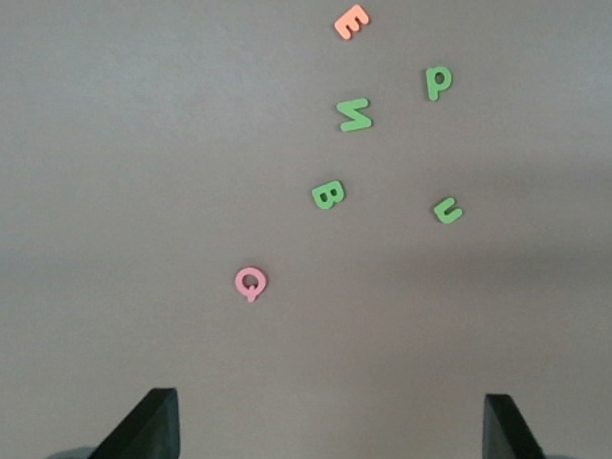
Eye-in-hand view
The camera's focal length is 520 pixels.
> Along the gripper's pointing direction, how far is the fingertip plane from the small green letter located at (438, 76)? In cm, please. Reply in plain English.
The along-axis distance from the fingertips to the small green letter located at (438, 76) works out to 38.6 cm.
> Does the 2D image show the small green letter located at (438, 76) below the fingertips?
No.
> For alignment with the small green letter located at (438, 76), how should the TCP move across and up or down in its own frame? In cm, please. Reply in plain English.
In the gripper frame, pointing the fingers straight at the small green letter located at (438, 76) calls for a shift of 8.6 cm to the right and 17.9 cm up.
